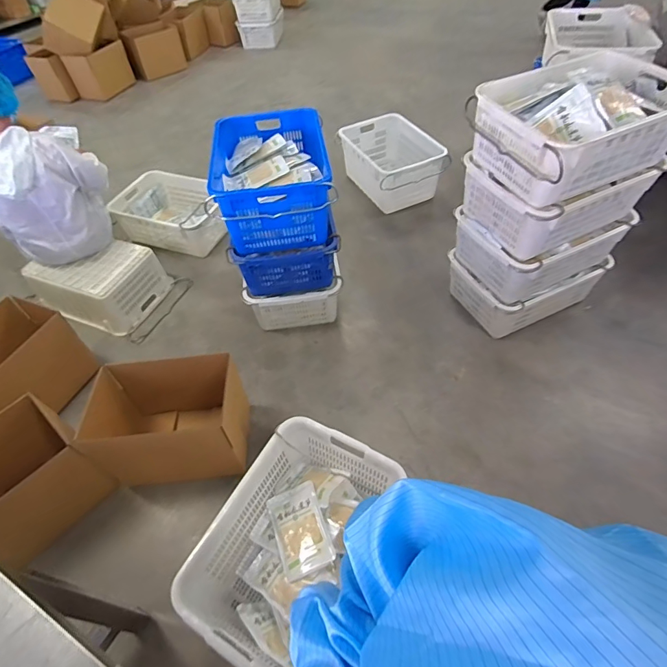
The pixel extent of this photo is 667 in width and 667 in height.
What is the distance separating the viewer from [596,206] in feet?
4.770

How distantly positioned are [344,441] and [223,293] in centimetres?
125.4

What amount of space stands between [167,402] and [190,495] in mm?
379

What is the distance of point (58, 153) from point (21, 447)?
3.973ft

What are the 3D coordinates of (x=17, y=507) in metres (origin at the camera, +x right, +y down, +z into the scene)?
(-1.055, 0.580, 1.395)

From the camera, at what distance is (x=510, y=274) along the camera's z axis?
165.3cm

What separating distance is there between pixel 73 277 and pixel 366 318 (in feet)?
4.685

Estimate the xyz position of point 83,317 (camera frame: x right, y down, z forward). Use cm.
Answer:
(-129.2, -8.2, 216.6)

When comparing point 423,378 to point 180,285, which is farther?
point 180,285

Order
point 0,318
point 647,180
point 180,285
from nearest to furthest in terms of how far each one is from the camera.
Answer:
point 647,180 → point 0,318 → point 180,285

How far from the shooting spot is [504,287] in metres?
1.711

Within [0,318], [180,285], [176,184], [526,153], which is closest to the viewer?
[526,153]

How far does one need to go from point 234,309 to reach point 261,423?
713mm

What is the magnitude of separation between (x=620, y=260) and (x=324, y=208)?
173.4cm

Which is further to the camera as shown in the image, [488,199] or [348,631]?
[488,199]

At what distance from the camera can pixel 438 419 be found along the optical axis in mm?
1643

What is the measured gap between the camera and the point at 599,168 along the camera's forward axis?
1.347 m

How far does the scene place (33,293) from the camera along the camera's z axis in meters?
2.229

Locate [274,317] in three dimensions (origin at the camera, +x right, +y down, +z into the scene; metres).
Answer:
(-0.265, -0.072, 1.892)

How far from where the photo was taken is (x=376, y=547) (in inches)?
12.53

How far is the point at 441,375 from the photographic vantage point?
70.94 inches

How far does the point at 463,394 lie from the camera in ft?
5.695

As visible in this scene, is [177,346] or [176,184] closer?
[177,346]
